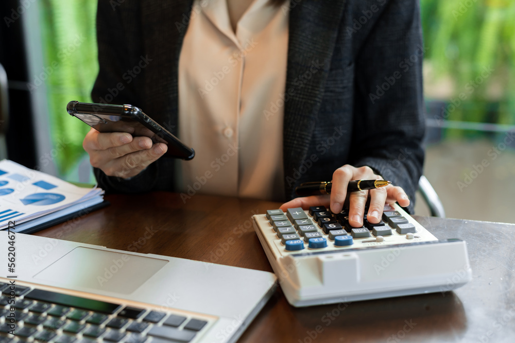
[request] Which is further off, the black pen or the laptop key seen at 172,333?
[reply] It would be the black pen.
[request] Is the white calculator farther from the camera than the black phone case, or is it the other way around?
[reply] The black phone case.
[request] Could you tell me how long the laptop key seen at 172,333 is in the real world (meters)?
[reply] 0.035 m or so.
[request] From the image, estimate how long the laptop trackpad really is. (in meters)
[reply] It comes to about 0.124 m.
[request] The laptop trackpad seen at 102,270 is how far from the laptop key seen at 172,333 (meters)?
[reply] approx 0.128 m
